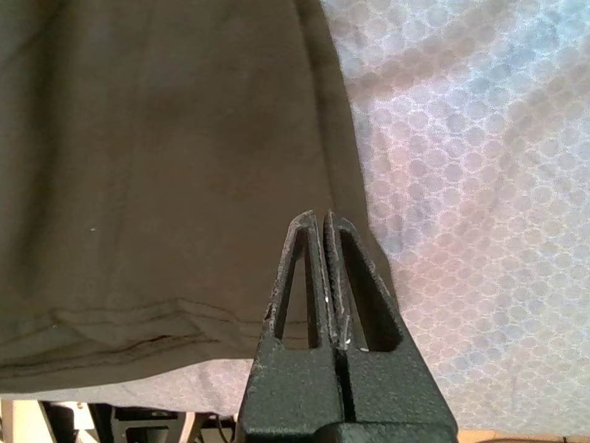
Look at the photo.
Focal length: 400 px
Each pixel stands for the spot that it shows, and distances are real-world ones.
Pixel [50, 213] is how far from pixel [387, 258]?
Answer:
14 centimetres
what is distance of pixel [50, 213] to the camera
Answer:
16 centimetres
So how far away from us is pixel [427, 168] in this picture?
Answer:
15 centimetres
